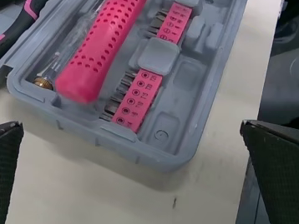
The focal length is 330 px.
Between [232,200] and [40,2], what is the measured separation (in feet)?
0.623

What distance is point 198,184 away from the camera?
0.615 ft

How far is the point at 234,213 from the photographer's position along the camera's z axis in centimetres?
18.3

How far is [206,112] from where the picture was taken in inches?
7.96

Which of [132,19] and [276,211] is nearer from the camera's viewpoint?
[276,211]

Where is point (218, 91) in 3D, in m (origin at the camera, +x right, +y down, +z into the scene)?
(0.045, -0.014, 0.228)

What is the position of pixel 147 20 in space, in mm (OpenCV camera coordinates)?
(-2, -69, 246)

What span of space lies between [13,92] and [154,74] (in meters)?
0.090

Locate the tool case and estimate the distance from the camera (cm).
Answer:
(208, 95), 20.9 cm

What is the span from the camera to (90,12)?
238 millimetres

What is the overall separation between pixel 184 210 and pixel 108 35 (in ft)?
0.341

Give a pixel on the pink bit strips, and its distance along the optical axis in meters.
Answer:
[145, 83], 0.212 meters

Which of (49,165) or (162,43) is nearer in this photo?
(49,165)

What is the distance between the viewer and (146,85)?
21.1cm

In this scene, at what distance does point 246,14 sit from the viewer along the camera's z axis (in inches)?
10.89

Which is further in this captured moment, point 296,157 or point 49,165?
point 49,165

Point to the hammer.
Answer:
[103, 29]

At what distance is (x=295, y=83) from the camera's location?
0.397m

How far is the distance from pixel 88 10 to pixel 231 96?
0.119 meters

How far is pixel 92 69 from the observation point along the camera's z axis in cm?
17.0
